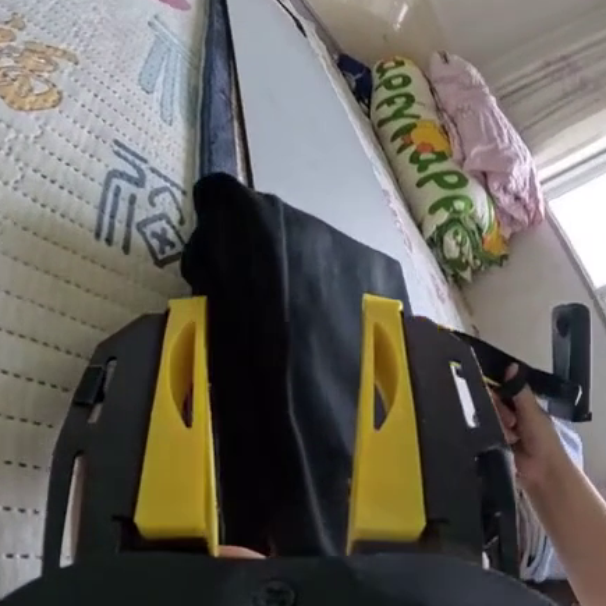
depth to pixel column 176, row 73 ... 0.42 m
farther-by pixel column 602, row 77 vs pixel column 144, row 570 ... 2.20 m
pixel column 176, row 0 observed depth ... 0.54 m
